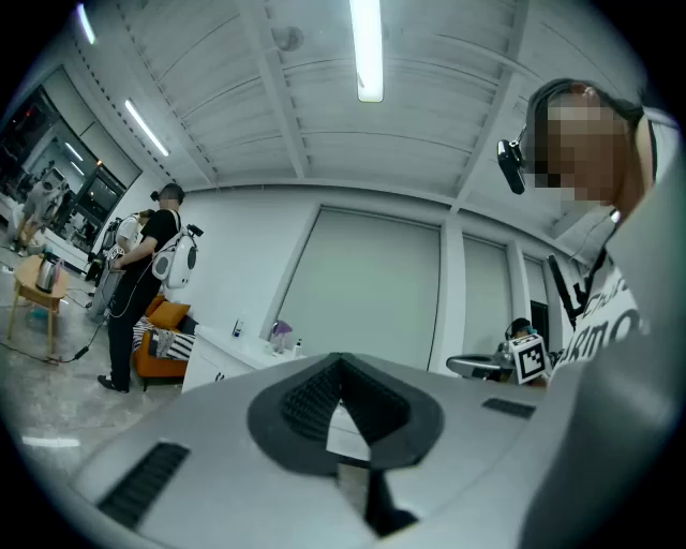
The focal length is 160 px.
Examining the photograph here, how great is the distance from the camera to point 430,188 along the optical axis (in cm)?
166.9

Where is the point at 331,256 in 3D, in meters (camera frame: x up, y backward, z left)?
(0.200, -1.835, 0.117)

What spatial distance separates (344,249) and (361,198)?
0.70m

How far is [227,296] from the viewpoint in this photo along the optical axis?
1562mm

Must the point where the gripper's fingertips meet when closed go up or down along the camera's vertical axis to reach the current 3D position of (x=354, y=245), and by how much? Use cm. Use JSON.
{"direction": "up", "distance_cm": 39.8}

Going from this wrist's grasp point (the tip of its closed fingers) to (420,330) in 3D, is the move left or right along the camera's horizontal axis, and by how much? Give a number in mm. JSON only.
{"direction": "right", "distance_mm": 754}

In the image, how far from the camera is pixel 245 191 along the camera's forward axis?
2333mm

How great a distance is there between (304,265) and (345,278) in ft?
1.63

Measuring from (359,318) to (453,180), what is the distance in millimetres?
1937

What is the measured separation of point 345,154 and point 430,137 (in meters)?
0.96

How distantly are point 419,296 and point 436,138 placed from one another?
1.64m

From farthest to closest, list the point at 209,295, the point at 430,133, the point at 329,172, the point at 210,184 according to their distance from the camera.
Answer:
the point at 210,184, the point at 329,172, the point at 209,295, the point at 430,133

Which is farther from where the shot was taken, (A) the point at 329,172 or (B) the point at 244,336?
(A) the point at 329,172

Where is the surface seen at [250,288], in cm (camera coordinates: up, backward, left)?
(-15.4, -156.5, 96.3)

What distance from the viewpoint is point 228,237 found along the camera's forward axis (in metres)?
1.93

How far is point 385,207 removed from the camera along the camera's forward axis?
1.89 metres

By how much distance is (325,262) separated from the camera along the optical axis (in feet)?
5.95

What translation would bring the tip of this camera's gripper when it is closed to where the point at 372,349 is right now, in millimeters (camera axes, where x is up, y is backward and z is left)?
(-642, -1302, -275)

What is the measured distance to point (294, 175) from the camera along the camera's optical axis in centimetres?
200.1

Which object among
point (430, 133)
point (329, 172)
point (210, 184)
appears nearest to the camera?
point (430, 133)

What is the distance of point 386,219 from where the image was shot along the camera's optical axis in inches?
77.97

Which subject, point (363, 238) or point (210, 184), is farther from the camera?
point (210, 184)

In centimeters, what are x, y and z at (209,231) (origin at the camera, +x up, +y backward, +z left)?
(67.1, -205.5, 205.1)

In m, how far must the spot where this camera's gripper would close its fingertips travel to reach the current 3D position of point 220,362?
1.20

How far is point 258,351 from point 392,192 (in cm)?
214.6

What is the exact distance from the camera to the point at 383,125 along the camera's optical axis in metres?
1.26

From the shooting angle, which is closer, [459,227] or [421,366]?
[421,366]
